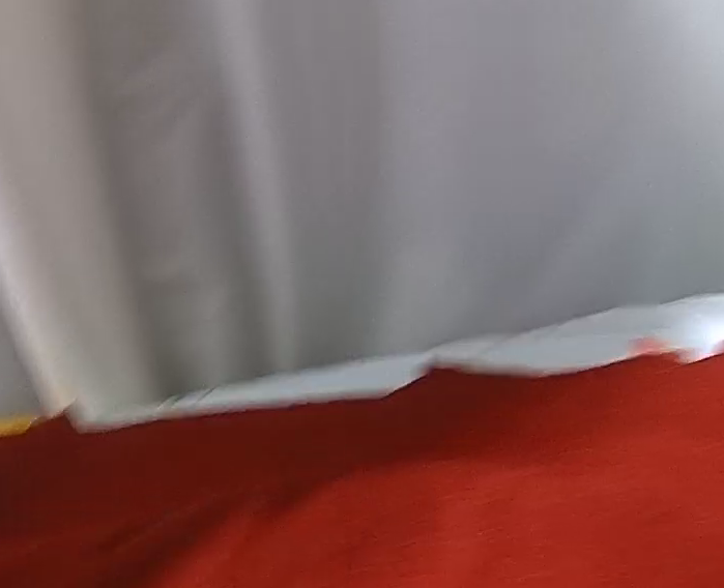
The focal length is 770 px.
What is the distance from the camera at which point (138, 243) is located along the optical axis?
40.6 centimetres

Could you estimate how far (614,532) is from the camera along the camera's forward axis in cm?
22.2

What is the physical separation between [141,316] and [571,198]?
0.24m

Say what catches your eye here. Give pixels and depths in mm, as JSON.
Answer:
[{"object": "white curtain", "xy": [180, 77], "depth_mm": 369}, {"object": "rust-red knit garment", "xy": [439, 511], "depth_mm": 235}]

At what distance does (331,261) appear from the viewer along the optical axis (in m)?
0.42

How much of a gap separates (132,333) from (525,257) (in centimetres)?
22.0

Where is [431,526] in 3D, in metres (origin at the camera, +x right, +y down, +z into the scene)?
(0.023, 0.070, 0.231)

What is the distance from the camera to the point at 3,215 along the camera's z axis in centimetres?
34.9

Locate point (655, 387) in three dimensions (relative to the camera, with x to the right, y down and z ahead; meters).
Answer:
(0.118, 0.032, 0.294)

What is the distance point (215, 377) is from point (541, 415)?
8.45 inches

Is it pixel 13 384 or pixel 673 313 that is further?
pixel 13 384

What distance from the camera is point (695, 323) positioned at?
1.140 ft

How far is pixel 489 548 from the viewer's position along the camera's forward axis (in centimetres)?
22.0

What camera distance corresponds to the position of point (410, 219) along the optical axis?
1.340 feet

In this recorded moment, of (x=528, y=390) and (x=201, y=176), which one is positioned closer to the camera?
(x=528, y=390)

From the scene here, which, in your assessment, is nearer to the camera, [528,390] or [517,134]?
[528,390]

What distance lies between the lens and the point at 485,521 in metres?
0.23

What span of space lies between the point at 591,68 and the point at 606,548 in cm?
24.9
